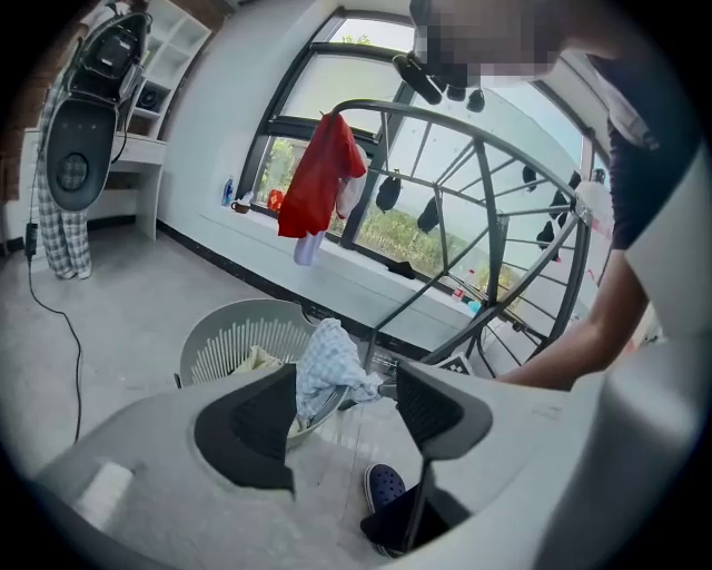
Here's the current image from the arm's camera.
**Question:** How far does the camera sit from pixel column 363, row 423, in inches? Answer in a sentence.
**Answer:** The depth of pixel column 363, row 423 is 19.2 inches.

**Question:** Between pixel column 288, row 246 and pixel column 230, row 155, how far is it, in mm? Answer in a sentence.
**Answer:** The Euclidean distance from pixel column 230, row 155 to pixel column 288, row 246 measures 812 millimeters.

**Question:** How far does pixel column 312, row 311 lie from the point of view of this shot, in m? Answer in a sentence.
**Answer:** Pixel column 312, row 311 lies at roughly 0.935 meters from the camera.

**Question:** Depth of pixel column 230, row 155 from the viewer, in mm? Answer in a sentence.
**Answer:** Relative to the camera, pixel column 230, row 155 sits at a depth of 808 millimeters.

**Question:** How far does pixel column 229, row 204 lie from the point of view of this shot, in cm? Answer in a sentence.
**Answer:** The camera is separated from pixel column 229, row 204 by 95.8 centimeters.

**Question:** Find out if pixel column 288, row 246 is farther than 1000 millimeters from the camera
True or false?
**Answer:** False.

